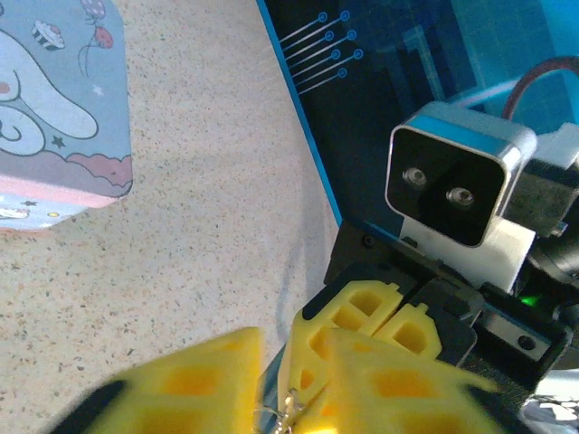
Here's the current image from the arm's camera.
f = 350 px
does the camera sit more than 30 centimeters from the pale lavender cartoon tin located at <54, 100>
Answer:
no
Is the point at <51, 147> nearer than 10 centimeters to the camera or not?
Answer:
no
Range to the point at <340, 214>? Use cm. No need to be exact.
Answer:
72 centimeters
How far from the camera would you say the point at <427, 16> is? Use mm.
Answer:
592 millimeters
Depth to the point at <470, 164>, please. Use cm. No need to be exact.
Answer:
11 centimeters
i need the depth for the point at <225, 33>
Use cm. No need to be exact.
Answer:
49 centimeters
